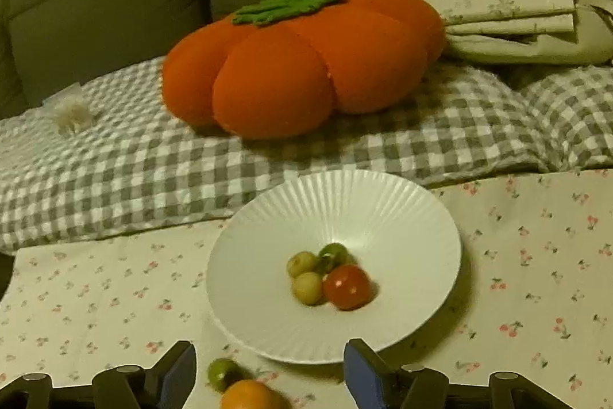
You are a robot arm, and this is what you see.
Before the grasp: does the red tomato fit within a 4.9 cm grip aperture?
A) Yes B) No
A
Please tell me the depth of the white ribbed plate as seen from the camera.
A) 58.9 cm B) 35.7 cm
B
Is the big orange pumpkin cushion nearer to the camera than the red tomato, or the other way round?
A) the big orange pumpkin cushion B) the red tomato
B
